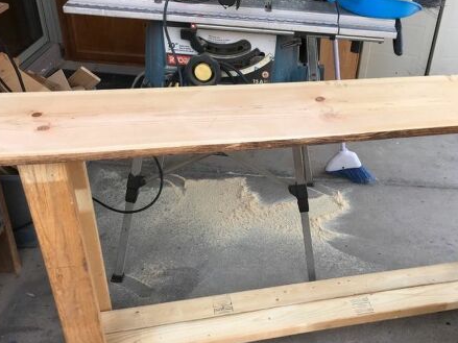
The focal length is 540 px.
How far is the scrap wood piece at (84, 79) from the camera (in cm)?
252.9
